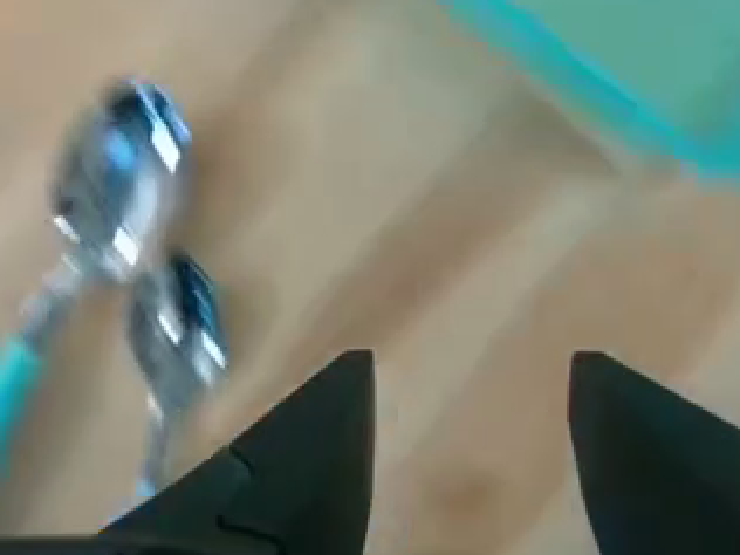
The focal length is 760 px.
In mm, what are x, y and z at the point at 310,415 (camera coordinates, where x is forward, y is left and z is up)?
(84, 6, -15)

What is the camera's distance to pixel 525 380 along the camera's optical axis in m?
0.212

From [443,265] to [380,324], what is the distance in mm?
24

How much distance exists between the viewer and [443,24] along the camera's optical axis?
20.5 centimetres

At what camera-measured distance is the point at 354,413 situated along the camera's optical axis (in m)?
0.086

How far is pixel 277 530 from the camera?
6.0 cm

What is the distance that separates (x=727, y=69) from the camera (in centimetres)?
19.6

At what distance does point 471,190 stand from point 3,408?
15.0 cm

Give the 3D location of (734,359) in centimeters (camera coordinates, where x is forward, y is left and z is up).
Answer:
(20.4, -10.0, -2.2)

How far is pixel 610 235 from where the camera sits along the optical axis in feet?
0.673

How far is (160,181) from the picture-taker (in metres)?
0.209

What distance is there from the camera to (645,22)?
0.650ft

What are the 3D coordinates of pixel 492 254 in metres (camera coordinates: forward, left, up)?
(0.210, -0.034, 0.007)

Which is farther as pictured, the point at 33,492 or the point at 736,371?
the point at 33,492

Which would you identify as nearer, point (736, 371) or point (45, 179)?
point (736, 371)

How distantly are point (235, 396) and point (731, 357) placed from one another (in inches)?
5.52

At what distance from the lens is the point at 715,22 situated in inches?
7.70

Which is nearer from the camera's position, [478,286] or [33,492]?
[478,286]

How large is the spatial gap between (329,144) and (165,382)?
0.083 meters

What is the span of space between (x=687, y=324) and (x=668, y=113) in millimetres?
58
